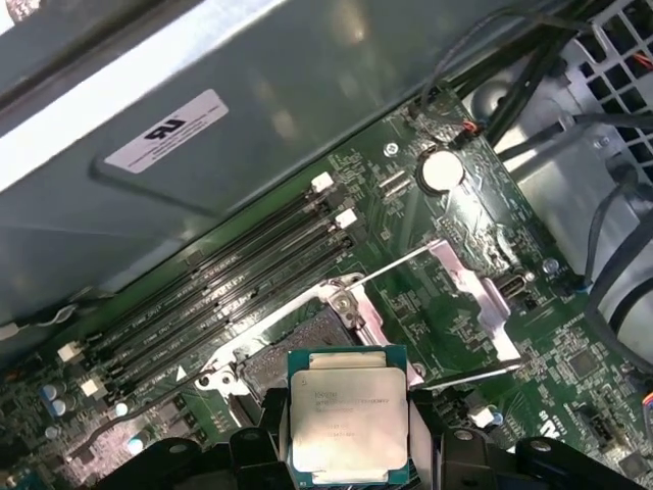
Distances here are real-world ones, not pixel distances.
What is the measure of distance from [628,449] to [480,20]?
220 millimetres

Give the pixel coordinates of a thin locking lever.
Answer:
[472, 377]

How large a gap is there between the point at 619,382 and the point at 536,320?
0.054 metres

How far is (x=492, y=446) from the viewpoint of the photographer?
0.109m

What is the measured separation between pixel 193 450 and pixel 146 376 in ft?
0.390

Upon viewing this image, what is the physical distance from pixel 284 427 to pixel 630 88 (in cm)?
21.6

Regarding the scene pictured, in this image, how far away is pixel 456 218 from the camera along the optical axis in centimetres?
20.7

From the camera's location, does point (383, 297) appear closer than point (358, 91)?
No

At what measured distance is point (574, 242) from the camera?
0.218m

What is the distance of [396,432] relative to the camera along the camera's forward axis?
148 millimetres

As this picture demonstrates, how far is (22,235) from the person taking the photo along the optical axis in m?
0.102

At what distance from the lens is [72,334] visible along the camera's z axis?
209 mm

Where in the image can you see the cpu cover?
(463, 281)

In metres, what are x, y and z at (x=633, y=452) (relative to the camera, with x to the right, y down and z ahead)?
(0.158, 0.104, 0.205)

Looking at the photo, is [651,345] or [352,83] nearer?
[352,83]

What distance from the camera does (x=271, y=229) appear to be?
20.6 cm

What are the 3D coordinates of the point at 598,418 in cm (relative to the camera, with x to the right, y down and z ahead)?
(13.6, 8.3, 19.8)

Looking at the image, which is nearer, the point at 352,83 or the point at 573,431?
the point at 352,83

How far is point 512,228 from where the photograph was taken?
0.207 meters
